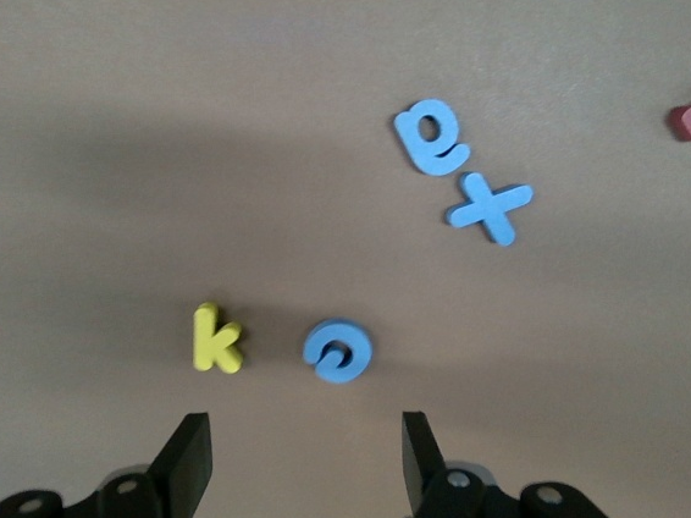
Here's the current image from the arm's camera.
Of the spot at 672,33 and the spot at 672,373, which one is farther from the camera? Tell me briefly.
Farther: the spot at 672,373

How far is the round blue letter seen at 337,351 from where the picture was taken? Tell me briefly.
About 23.0 cm.

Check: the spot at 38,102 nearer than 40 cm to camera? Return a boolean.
True

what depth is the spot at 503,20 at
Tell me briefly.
It's 19.7 cm away.

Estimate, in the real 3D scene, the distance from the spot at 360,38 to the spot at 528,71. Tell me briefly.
Roughly 7.3 cm in a straight line.

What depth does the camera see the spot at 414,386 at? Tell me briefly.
Somewhere near 24.4 cm.

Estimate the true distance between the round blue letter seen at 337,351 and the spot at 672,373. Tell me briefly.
Close to 17.4 cm.

